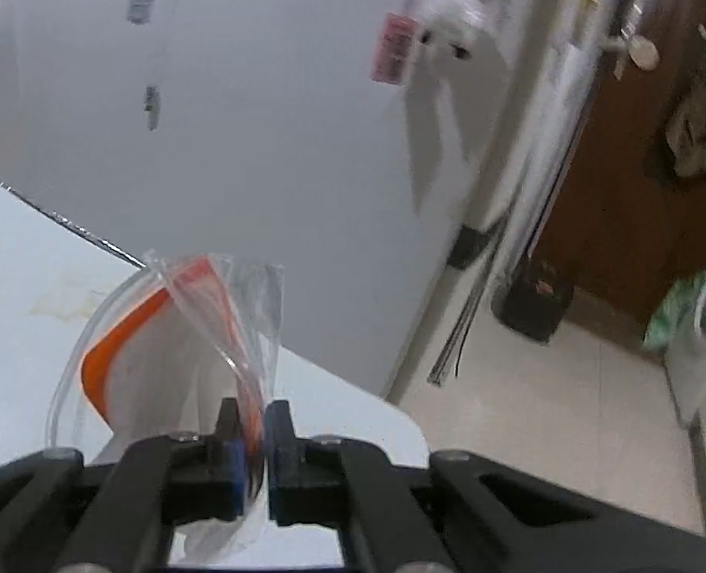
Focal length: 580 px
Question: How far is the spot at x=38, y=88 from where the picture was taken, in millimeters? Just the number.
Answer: 1092

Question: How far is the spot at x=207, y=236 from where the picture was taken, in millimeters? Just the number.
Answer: 1046

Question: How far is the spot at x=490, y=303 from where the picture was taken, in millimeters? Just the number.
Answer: 2477

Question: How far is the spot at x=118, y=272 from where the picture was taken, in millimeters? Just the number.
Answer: 408

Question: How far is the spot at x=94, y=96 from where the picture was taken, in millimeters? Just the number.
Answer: 1040

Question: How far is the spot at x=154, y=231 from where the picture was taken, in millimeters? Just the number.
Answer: 1091

